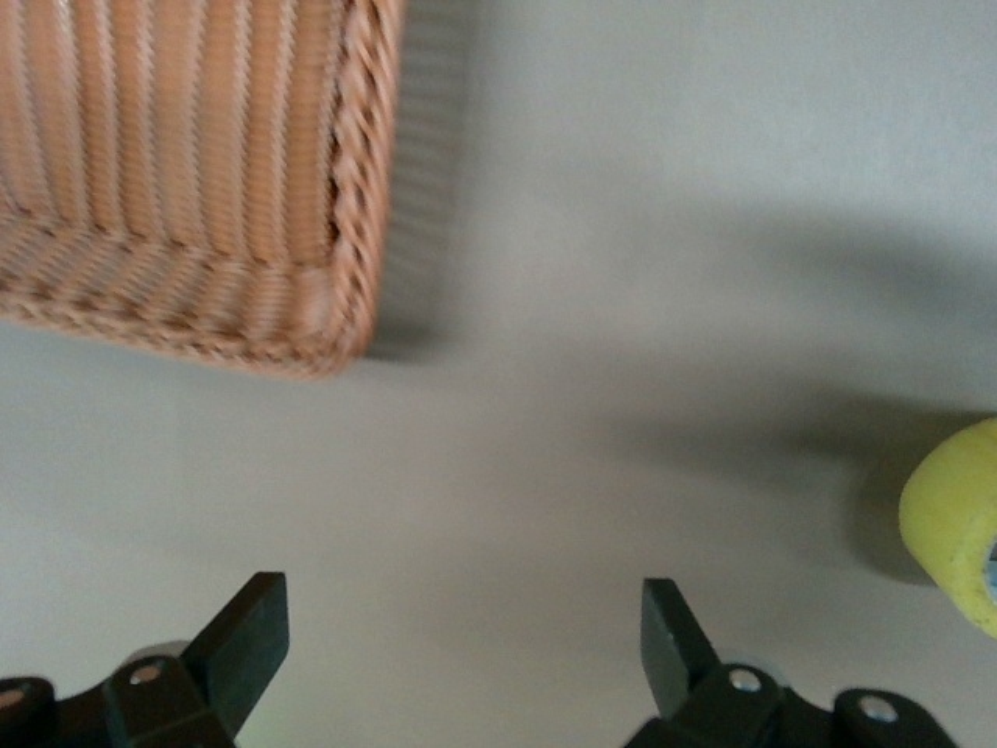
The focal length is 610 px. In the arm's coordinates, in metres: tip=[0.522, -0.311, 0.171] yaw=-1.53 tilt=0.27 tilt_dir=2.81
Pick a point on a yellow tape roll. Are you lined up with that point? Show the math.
Yellow tape roll: pixel (951, 494)
Going straight down, the gripper lands at: (515, 386)
Offset right in the image ≈ 0.219 m
Offset up in the image ≈ -0.045 m
Image right, in the arm's axes = (cos(yaw), sin(yaw)) = (cos(-1.53), sin(-1.53)) = (0.041, -0.999)
Image up, in the arm's axes = (-sin(yaw), cos(yaw)) = (0.999, 0.041)
Move = offset right × image right + offset up × image up = 0.219 × (0.041, -0.999) + (-0.045) × (0.999, 0.041) = (-0.036, -0.221) m
New position = tip + move = (0.522, -0.311) + (-0.036, -0.221) = (0.486, -0.532) m
Distance to move = √((-0.036)² + (-0.221)²) = 0.224 m
Lined up (within 0.02 m)? 0.224 ≥ 0.02, so no
